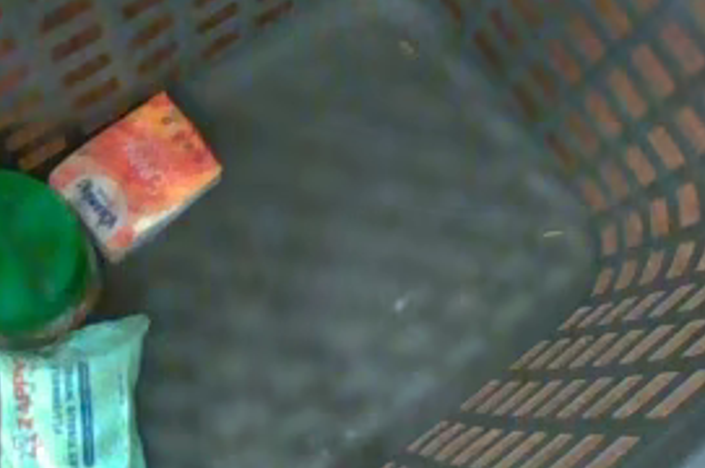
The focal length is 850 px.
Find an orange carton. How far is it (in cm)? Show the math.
Pixel: (144, 170)
Edges: (105, 132), (170, 219)
Apparent size = √((170 − 105)² + (219 − 132)²) = 109 px
True size ≈ 5.6 cm
Depth = focal length × true size ÷ apparent size = 850 × 5.6 ÷ 109 = 43.7 cm
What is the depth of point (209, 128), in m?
0.469
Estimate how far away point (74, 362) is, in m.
0.397
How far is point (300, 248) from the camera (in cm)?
47.1
